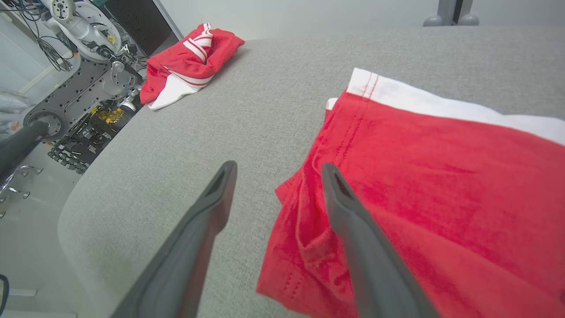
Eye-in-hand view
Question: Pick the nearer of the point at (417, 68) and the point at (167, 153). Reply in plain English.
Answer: In this photo, of the point at (417, 68) and the point at (167, 153), the one closer to the camera is the point at (417, 68).

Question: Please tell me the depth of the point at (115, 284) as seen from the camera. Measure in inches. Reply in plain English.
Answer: Along the camera's viewing axis, the point at (115, 284) is 8.7 inches out.

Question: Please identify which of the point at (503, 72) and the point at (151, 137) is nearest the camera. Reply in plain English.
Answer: The point at (503, 72) and the point at (151, 137) differ in depth, and the closer of them is the point at (503, 72).

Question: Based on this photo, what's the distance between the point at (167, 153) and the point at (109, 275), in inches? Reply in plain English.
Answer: The estimated distance from the point at (109, 275) to the point at (167, 153) is 6.1 inches.

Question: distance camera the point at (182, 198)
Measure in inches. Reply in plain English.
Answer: The point at (182, 198) appears at a camera distance of 9.2 inches.

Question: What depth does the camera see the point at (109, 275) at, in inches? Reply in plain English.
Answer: The camera sees the point at (109, 275) at a depth of 9.0 inches.

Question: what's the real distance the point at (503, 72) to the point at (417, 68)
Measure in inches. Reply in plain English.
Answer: The distance from the point at (503, 72) to the point at (417, 68) is 2.8 inches.

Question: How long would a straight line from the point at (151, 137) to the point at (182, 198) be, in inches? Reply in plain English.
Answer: Taking depth into account, the point at (151, 137) and the point at (182, 198) are 6.2 inches apart.

